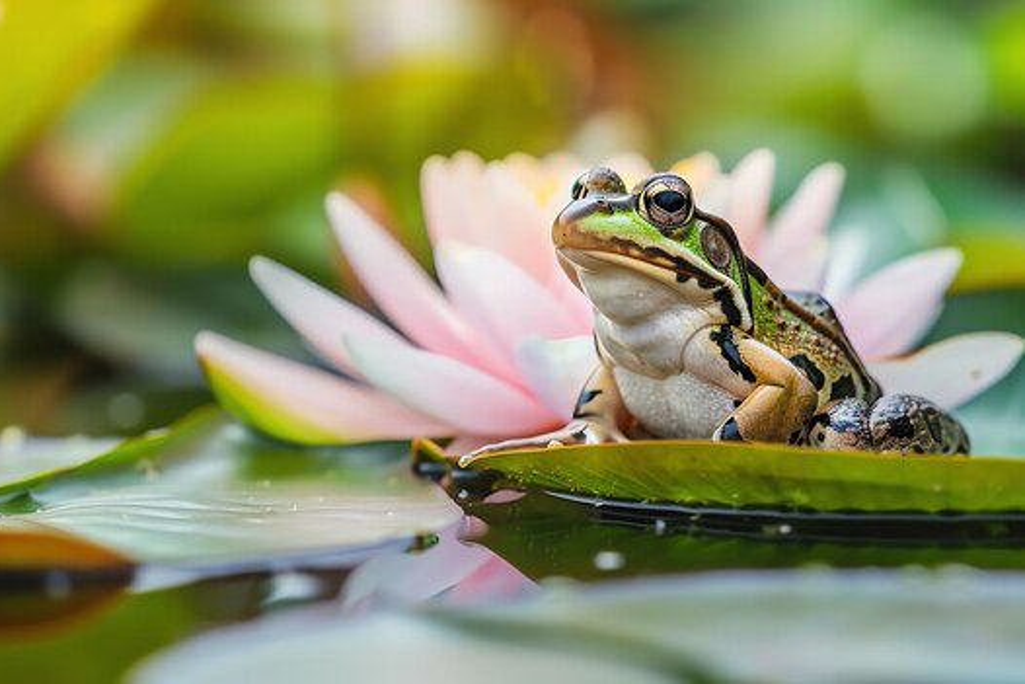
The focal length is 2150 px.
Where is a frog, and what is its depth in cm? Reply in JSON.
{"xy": [714, 340], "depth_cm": 37.4}
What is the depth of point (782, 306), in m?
0.378
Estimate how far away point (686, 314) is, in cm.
37.4
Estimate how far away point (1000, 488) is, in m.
0.327
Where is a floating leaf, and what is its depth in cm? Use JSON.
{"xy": [227, 497], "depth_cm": 35.7}
